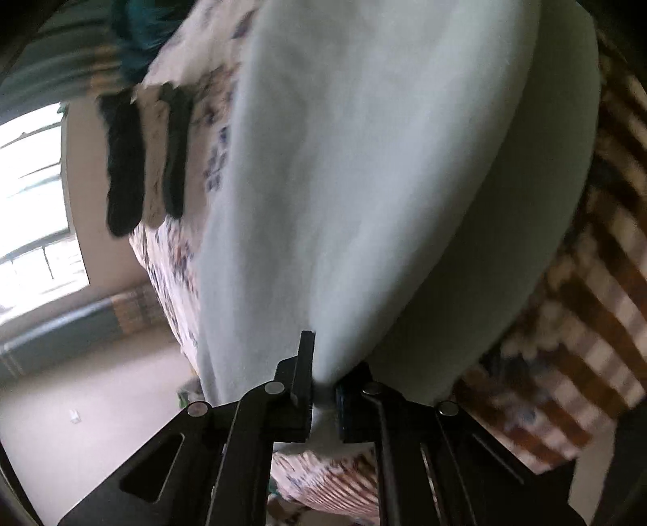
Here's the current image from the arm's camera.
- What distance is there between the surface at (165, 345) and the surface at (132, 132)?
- 78.9 in
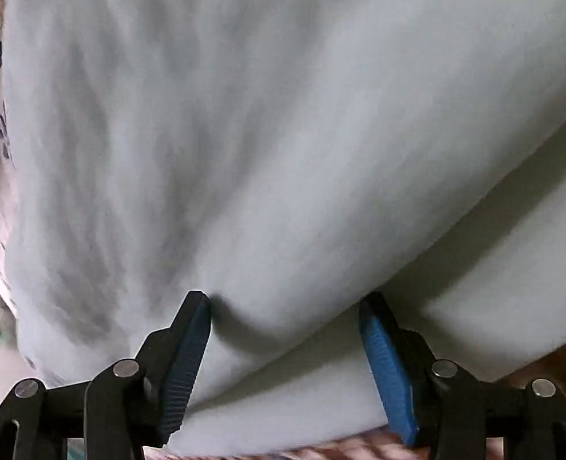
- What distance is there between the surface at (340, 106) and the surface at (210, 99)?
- 1.7 in
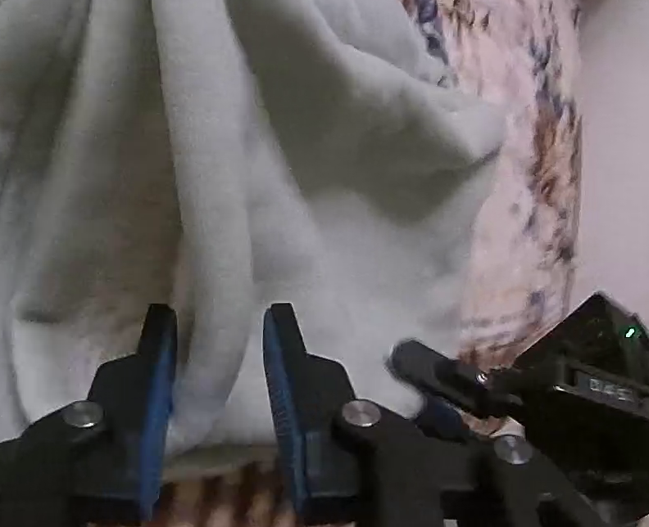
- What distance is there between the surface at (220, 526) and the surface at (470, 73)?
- 16.1 in
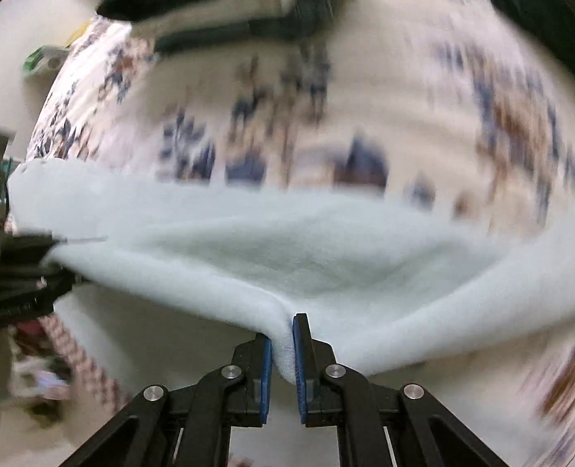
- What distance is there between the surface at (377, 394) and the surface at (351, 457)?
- 1.1 in
